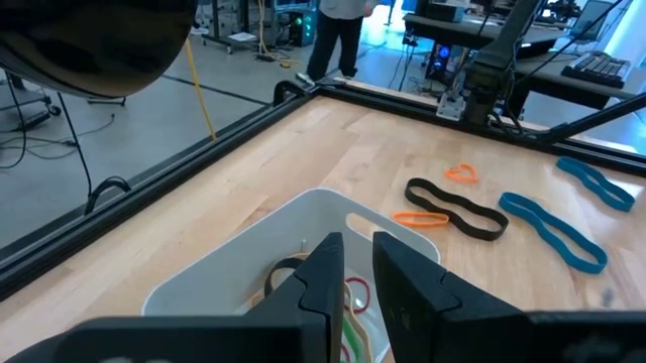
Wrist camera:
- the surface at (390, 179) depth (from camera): 50.6 centimetres
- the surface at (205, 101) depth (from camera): 285.1 centimetres
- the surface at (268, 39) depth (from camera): 453.1 centimetres
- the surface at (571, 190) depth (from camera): 54.4 centimetres
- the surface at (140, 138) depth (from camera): 219.9 centimetres
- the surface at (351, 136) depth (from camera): 62.1 centimetres
